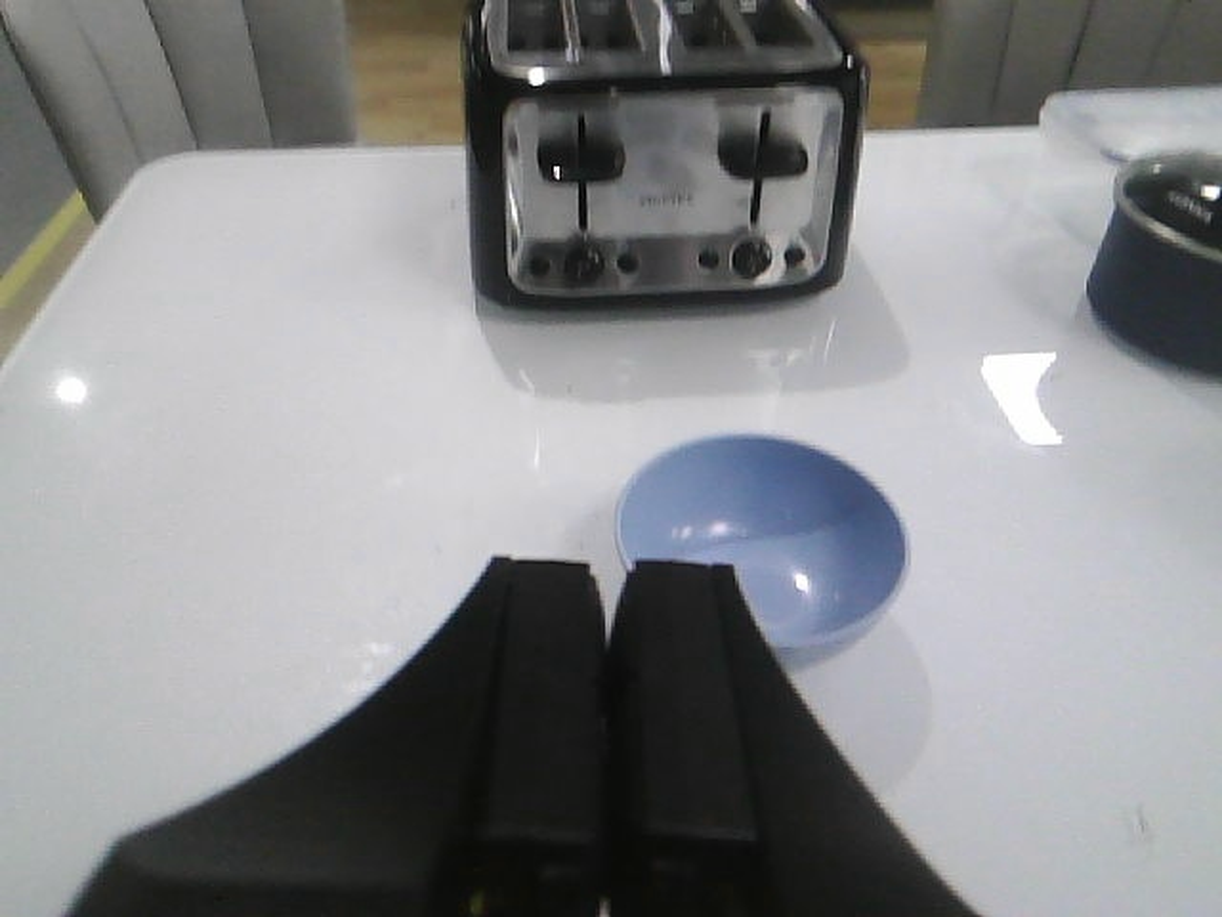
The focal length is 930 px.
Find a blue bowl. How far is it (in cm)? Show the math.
Position in the image: (808, 533)
Edges: (647, 465), (886, 597)
Size in the image = sqrt((886 - 647)**2 + (597 - 465)**2) = 273 px
Actual size ~ 12.8 cm
Depth = focal length * actual size / size in the image = 930 * 12.8 / 273 = 43.6 cm
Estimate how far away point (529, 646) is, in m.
0.095
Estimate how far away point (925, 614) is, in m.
0.463
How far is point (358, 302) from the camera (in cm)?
67.1
